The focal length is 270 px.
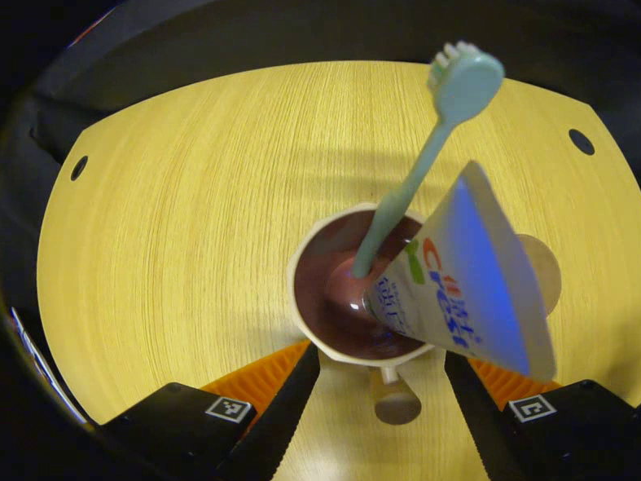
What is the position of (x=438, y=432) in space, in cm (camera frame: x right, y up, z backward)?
(9.9, -22.0, -17.2)

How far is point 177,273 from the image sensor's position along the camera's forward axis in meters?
0.267

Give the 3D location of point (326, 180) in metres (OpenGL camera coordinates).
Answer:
(0.004, 0.070, -0.264)

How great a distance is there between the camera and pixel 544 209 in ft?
0.706

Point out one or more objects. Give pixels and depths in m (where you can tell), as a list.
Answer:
- toothpaste [471,284]
- coaster [548,271]
- toothbrush [406,186]
- desktop [194,227]: 0.278 m
- cup [332,308]

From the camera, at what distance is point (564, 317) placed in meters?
0.177

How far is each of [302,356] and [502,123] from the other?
0.380 meters

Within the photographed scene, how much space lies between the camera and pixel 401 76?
0.292 meters

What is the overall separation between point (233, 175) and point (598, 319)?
503mm

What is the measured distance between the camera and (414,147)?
262 millimetres

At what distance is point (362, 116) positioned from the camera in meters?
0.281

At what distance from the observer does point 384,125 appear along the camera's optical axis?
274 mm

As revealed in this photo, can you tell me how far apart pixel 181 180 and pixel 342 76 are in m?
0.270

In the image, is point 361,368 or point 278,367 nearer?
point 278,367

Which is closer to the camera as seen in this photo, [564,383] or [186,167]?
[564,383]

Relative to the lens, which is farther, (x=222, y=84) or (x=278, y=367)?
(x=222, y=84)

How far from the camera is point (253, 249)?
26.1 centimetres

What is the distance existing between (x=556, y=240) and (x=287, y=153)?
0.333m
